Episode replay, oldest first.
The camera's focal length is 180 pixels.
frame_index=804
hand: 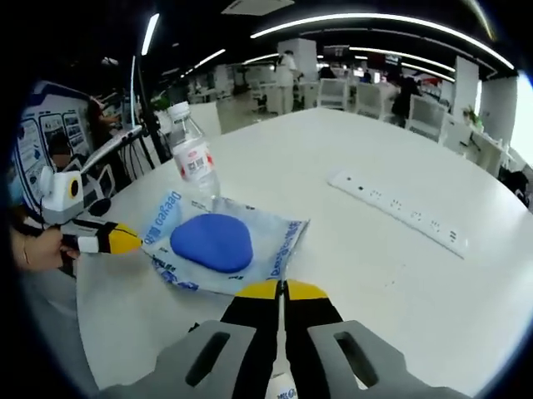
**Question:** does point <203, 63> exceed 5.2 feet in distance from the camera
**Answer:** Yes.

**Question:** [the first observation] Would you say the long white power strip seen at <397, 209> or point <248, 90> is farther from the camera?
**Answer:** Point <248, 90>.

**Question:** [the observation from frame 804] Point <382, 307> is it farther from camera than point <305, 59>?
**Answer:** No.

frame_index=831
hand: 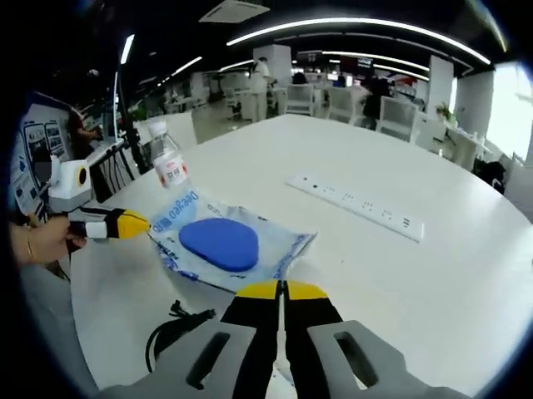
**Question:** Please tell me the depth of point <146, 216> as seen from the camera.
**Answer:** 1.0 feet.

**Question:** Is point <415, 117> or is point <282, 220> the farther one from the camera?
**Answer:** Point <415, 117>.

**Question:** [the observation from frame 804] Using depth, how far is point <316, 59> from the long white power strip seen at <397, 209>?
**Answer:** 17.7 feet.

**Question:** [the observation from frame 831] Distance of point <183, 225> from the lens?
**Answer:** 0.7 feet.

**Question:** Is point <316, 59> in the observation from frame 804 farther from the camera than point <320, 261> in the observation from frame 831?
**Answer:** Yes.

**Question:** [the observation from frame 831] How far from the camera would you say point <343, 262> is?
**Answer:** 0.7 feet.

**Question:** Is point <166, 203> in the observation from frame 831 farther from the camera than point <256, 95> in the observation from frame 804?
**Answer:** No.

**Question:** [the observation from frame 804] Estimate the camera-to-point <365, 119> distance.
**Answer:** 2.2 feet.

